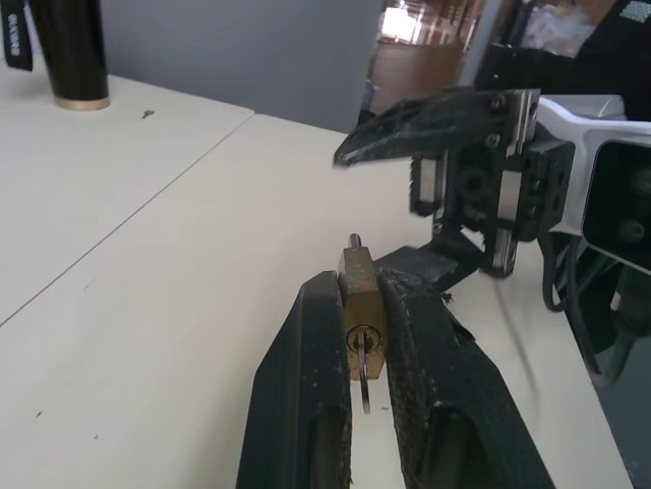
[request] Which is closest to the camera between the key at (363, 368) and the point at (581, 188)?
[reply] the key at (363, 368)
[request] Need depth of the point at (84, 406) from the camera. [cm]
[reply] 20.6cm
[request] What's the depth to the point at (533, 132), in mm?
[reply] 151mm
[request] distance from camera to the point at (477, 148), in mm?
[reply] 155mm
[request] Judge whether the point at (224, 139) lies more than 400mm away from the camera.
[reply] yes
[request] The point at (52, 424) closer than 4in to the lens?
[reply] no
